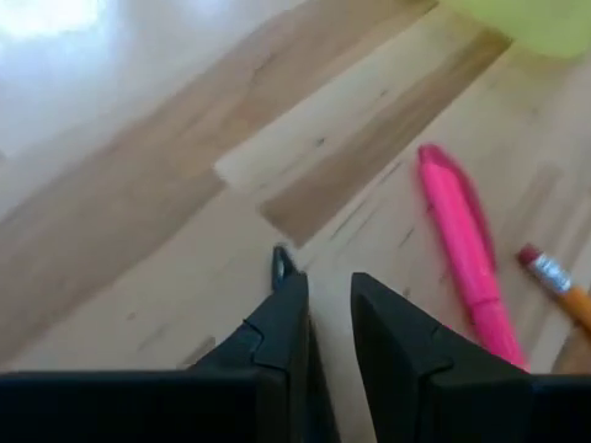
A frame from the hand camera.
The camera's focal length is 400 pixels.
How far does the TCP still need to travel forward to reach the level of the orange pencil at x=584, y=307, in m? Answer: About 0.024 m.
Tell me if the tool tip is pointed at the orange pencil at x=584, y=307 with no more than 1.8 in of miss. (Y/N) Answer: N
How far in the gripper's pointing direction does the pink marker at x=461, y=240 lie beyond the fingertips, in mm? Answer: 30 mm forward.
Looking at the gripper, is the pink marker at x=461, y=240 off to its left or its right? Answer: For the pink marker at x=461, y=240, it's right.
